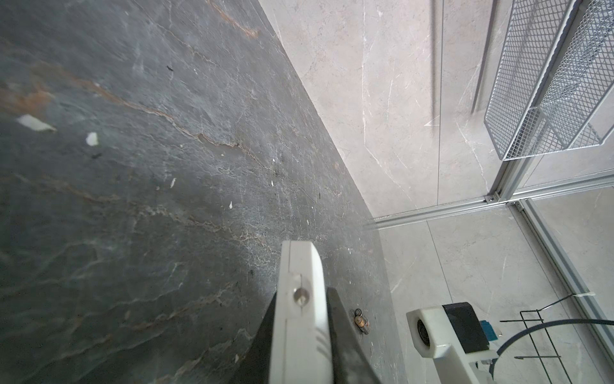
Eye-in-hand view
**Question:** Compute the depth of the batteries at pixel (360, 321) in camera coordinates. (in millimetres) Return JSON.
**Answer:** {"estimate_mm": 311}

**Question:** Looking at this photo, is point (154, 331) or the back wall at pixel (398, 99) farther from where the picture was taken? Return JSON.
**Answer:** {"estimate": "back wall at pixel (398, 99)"}

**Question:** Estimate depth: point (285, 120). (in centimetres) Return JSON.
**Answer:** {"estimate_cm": 25.7}

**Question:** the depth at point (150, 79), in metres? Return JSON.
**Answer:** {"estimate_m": 0.110}

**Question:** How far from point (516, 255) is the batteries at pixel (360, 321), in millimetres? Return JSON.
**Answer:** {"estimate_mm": 680}

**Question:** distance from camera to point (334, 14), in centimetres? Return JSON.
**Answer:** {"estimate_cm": 30.8}

